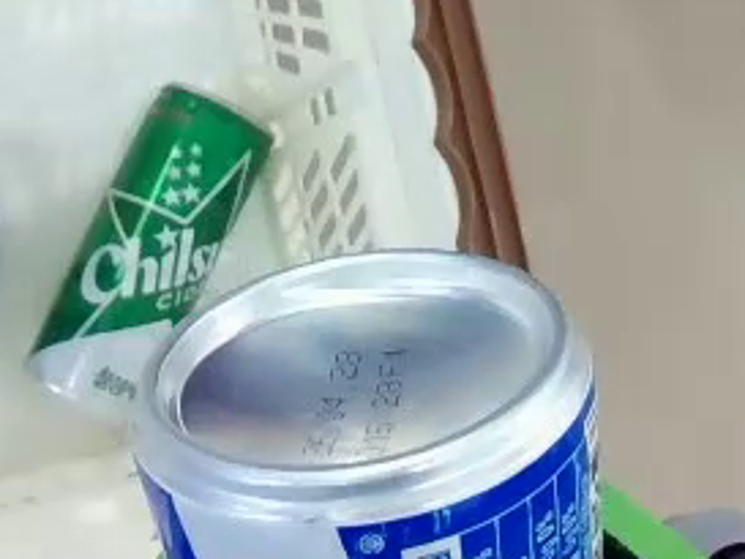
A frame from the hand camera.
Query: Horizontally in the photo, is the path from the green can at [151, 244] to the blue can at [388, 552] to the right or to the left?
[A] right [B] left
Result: A
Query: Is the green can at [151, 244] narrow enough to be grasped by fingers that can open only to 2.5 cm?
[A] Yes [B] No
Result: B
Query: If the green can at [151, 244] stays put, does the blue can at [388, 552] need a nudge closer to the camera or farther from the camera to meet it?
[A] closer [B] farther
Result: B
